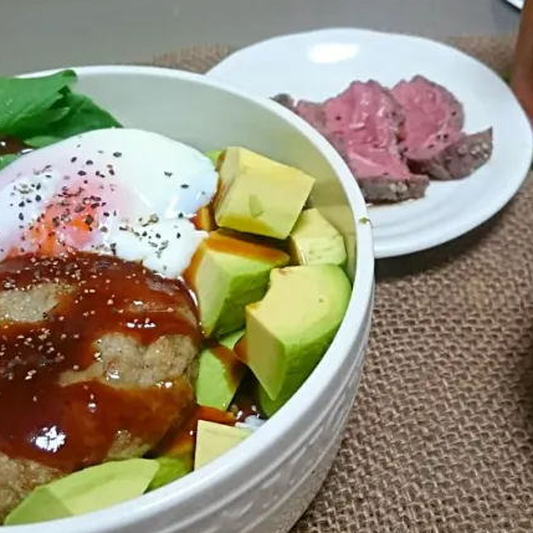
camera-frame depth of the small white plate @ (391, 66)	0.566 m
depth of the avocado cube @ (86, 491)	0.346 m
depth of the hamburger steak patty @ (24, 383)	0.364 m
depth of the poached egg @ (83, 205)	0.421 m
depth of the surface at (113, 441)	0.359 m
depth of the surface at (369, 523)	0.410 m
